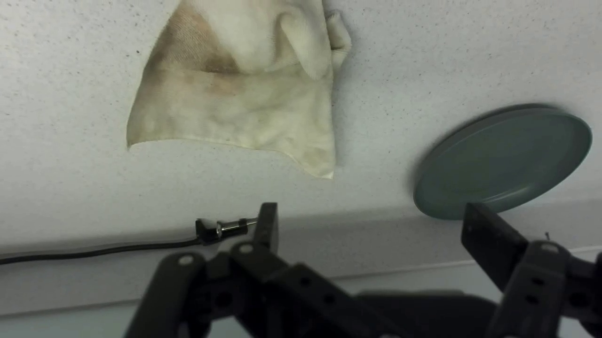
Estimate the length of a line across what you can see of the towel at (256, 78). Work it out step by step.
True size ≈ 19.8 cm
Edge pixels: (147, 61), (331, 90)
Size in pixels = √((331 − 147)² + (90 − 61)²) = 186 px
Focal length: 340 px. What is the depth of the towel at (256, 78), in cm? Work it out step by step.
Distance from the camera = focal length × true size ÷ size in pixels = 340 × 19.8 ÷ 186 = 36.2 cm
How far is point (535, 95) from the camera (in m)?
0.451
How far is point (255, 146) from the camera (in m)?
0.467
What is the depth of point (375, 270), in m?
0.592
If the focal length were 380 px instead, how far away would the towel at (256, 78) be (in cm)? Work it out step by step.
Distance from the camera = focal length × true size ÷ size in pixels = 380 × 19.8 ÷ 186 = 40.5 cm
